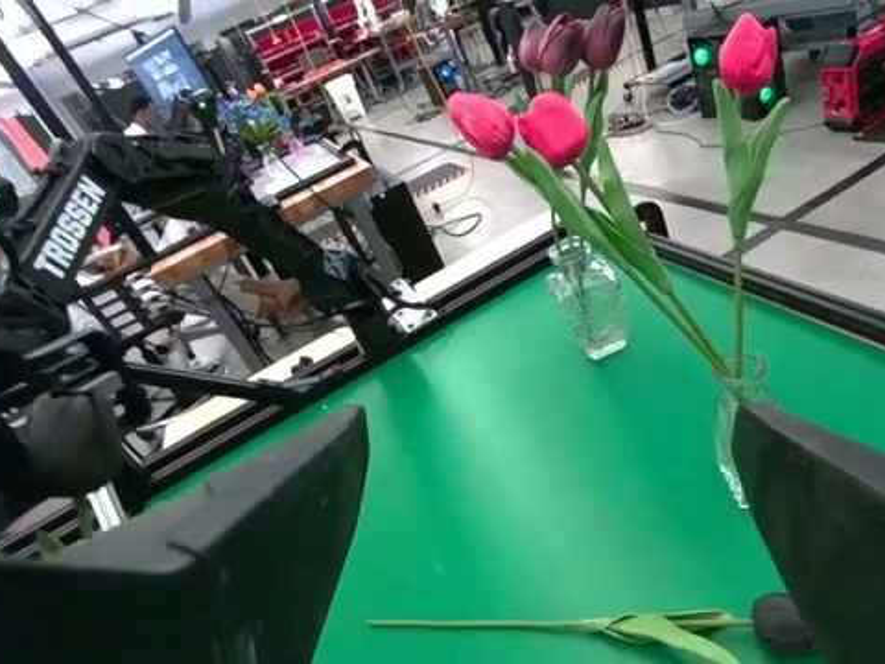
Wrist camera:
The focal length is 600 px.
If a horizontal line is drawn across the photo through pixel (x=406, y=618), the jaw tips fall above it.
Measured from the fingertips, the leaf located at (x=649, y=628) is 0.340 m away.
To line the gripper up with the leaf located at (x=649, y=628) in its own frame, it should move 0.084 m to the right and 0.262 m down.
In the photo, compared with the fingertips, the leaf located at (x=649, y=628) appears lower.
